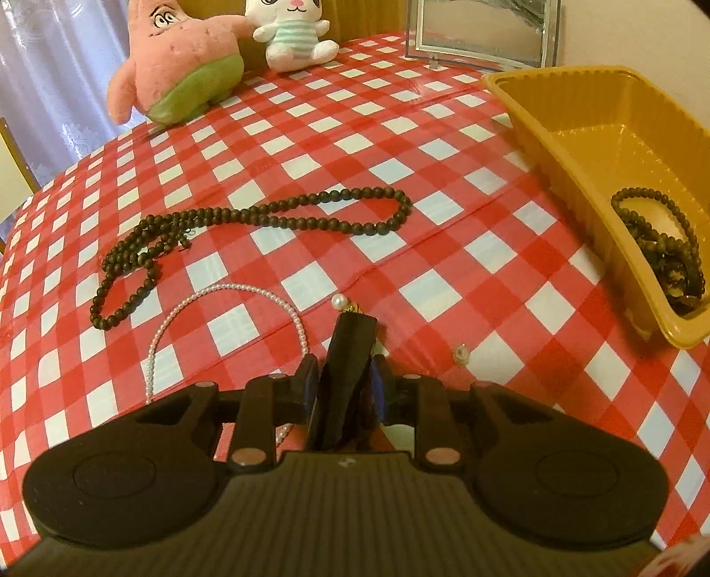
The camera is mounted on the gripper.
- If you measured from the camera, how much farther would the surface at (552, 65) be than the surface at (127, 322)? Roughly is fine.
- roughly 114 mm
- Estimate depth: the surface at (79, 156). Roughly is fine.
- roughly 956 mm
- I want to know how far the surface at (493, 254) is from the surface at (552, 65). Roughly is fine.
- roughly 351 mm
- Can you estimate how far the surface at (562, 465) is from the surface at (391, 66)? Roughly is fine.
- roughly 488 mm
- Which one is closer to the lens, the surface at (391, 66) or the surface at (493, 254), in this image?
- the surface at (493, 254)
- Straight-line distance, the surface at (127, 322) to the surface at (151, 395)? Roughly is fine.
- roughly 64 mm
